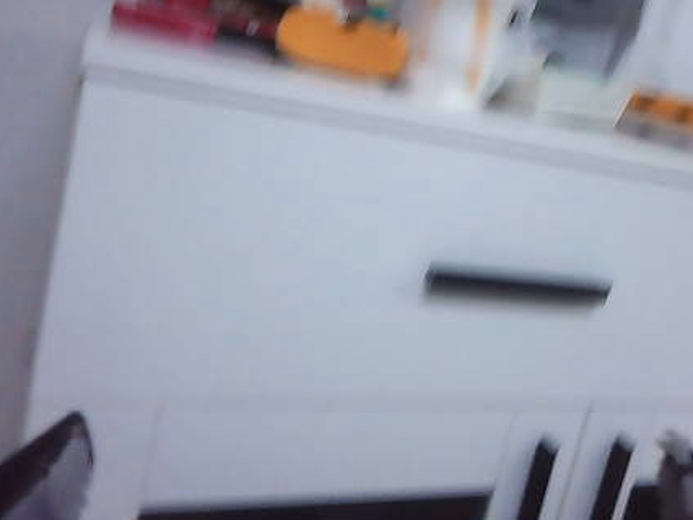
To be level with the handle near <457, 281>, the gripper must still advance 0.330 m.
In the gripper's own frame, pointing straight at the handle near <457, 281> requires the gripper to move down.
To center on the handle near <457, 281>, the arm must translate right.
